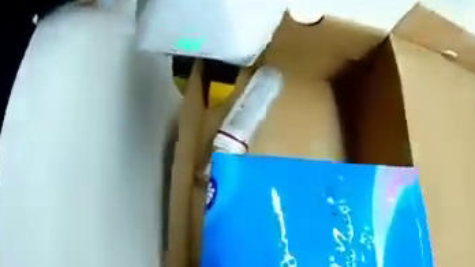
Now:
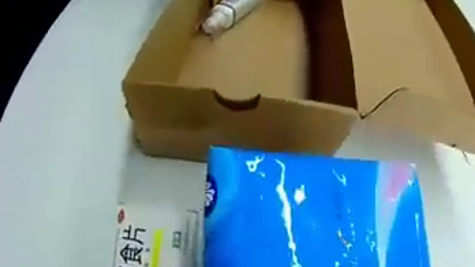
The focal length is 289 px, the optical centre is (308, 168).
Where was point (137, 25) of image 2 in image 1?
[108, 151]
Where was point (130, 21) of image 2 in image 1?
[97, 140]
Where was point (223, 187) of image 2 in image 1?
moved
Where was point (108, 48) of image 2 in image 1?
[82, 202]
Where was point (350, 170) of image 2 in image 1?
moved
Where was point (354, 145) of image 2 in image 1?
out of view
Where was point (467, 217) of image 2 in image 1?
out of view
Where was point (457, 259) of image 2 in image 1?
out of view
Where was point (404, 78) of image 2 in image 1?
out of view
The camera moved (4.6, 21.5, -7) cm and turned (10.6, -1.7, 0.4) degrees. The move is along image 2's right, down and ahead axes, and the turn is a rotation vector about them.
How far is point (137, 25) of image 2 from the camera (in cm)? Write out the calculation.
In image 1: (108, 151)
Lens distortion: too large to triangulate
Depth ≈ 29.4 cm
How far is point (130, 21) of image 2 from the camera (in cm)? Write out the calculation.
In image 1: (97, 140)
Lens distortion: too large to triangulate
Depth ≈ 29.5 cm
